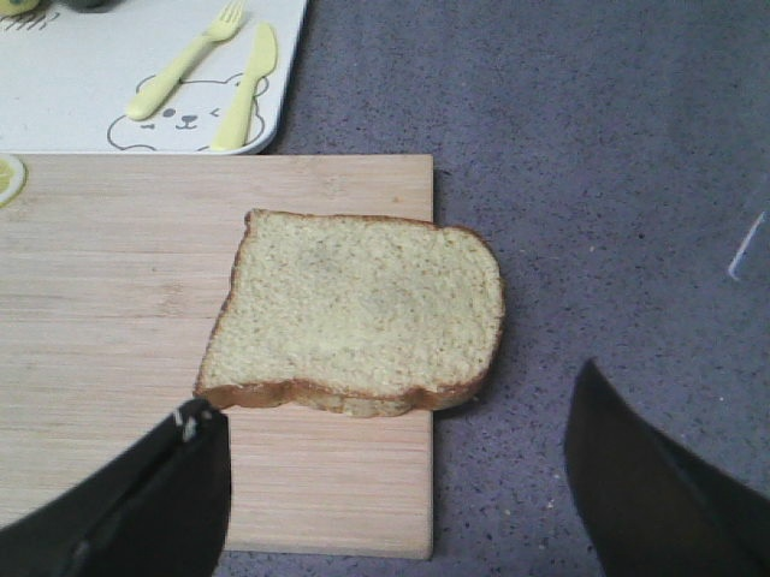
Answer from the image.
| the bread at <359, 313> from gripper fingertips | 17.4cm |
